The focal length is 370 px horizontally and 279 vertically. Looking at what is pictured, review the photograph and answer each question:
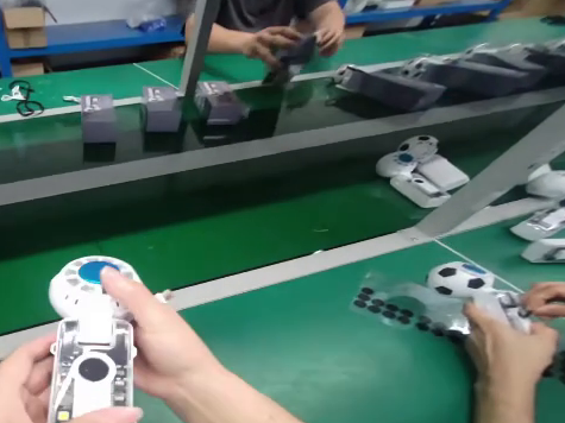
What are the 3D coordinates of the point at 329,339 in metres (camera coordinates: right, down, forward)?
(0.069, 0.228, 0.554)

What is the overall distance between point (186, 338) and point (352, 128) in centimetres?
108.6

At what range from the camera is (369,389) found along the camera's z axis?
505 mm

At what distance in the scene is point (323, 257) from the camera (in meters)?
0.72

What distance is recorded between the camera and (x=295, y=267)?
67.9 cm

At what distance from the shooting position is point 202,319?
1.696ft

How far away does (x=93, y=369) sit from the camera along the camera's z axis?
16.2cm

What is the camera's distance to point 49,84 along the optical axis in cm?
109.6

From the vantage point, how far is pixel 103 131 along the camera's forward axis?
2.872 ft

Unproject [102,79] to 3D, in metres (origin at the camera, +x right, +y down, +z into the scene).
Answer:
(-0.532, -0.563, 1.199)

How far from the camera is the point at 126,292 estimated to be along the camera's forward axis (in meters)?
0.20

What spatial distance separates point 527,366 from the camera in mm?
537

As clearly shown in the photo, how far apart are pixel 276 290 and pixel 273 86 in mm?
1241

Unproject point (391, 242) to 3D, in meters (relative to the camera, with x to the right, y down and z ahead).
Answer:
(0.171, 0.079, 0.795)
